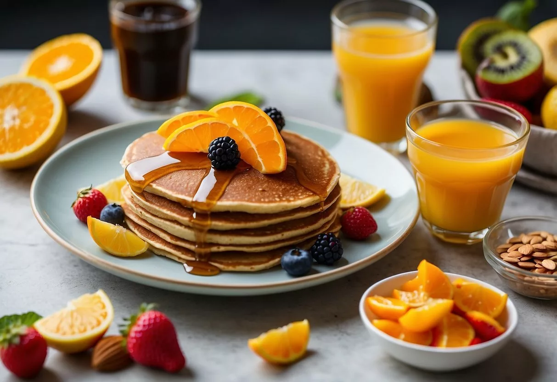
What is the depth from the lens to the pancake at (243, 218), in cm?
92.7
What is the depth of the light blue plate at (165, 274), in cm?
98.2
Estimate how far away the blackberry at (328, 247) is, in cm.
92.7
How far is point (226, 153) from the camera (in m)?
0.94
